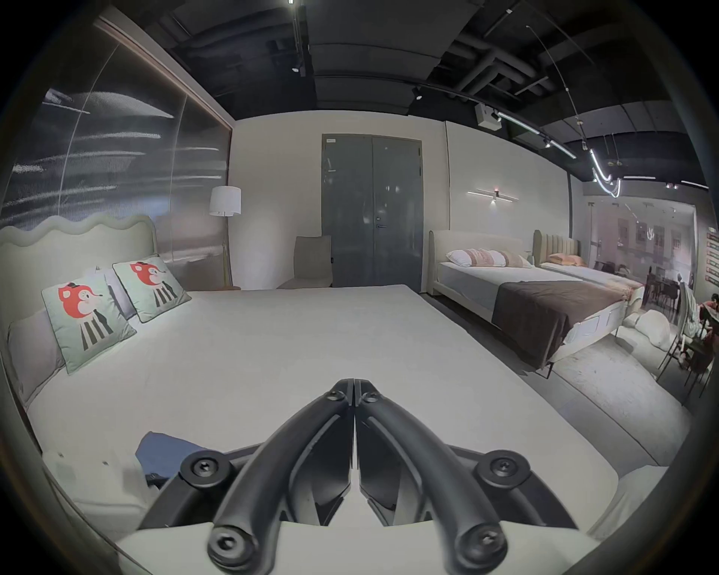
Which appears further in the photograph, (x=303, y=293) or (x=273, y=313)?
(x=303, y=293)

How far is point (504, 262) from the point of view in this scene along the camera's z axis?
2524mm

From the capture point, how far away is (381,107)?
7.618 feet

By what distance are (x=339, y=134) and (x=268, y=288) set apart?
2381mm

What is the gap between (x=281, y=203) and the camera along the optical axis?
2601 millimetres

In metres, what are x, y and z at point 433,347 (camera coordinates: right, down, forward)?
(0.233, 0.184, 0.631)

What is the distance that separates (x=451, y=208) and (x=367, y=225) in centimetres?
131.7

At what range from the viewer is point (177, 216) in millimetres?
1504

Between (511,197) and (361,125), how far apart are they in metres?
2.781

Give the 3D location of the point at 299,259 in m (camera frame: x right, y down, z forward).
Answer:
(-0.586, -0.289, 2.013)

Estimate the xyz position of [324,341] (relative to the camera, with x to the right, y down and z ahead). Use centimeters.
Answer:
(-11.3, 17.1, 67.8)

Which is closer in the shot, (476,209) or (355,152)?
(355,152)

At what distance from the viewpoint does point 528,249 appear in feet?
10.424

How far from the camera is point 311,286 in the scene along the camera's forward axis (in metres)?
1.777

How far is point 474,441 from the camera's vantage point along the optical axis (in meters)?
0.282

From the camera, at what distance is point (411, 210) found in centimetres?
285.2

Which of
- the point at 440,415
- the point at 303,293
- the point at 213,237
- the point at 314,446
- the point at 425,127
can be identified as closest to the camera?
the point at 314,446

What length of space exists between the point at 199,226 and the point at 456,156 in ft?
12.035

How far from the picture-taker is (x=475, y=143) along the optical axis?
2651 millimetres

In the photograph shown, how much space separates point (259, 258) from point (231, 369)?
2.516 meters

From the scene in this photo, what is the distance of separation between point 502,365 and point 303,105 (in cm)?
359.9

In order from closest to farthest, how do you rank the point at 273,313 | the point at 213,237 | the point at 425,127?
the point at 273,313
the point at 213,237
the point at 425,127

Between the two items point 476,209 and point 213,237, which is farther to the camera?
point 476,209
